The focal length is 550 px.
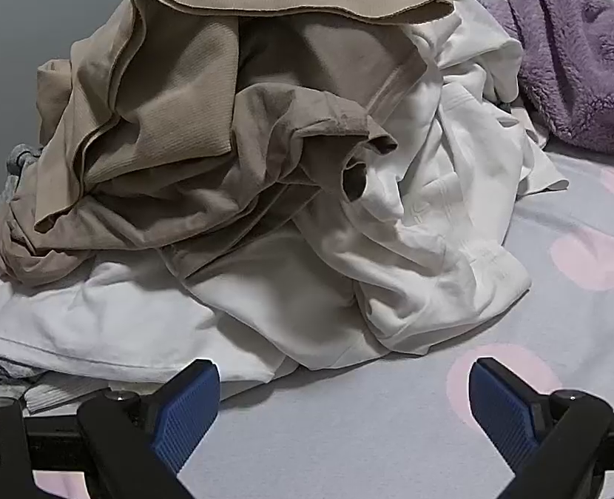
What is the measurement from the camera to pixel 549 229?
1.428 feet

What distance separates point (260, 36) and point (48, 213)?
0.205m

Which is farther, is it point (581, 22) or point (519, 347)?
point (581, 22)

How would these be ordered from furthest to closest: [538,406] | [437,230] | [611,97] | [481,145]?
[611,97] → [481,145] → [437,230] → [538,406]

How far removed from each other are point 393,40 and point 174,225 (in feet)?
0.574

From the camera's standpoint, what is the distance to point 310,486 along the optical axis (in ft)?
0.948

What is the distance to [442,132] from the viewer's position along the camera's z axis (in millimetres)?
382

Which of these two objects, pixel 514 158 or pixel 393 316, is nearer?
pixel 393 316

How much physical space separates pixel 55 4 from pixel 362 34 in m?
1.228

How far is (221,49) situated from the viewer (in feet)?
1.023

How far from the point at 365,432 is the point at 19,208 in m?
0.324

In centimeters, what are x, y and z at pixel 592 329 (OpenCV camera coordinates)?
(19.9, 5.7, 34.8)

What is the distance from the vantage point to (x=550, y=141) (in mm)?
555

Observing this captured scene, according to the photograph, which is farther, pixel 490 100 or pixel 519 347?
pixel 490 100

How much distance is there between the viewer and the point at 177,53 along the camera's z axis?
323 mm

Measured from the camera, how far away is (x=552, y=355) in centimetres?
33.6

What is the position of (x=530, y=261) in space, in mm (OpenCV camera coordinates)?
(174, 10, 407)

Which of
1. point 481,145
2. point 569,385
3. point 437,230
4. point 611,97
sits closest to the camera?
point 569,385

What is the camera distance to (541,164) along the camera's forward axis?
19.44 inches

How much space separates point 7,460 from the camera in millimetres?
73

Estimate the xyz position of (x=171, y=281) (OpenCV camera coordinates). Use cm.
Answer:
(-9.0, 2.1, 35.7)

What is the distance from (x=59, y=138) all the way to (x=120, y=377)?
21.4 centimetres
